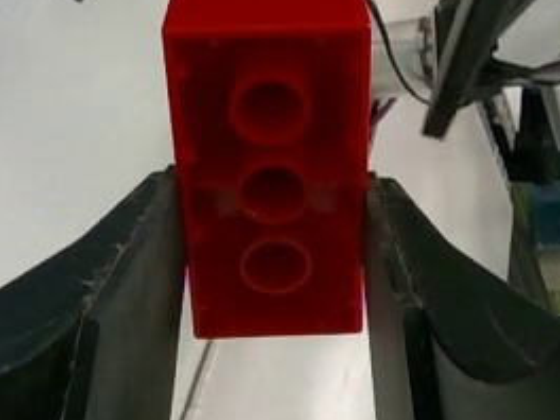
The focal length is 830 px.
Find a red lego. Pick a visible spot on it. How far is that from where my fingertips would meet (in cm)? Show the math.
Where the fingertips would meet: pixel (273, 193), depth ~ 14.9 cm
Red lego: pixel (268, 58), depth ~ 13.0 cm
Forward = object depth - fingertip depth = 13.0 - 14.9 = -1.9 cm
Right of the fingertips ~ 0.0 cm
Down from the fingertips ~ -2.3 cm
Distance = sqrt(forward**2 + right**2 + down**2) = sqrt((-1.9)**2 + 0.0**2 + (-2.3)**2) = 3.0 cm
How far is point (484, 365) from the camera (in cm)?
6.4
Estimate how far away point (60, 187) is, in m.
0.40
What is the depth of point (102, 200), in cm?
43.0
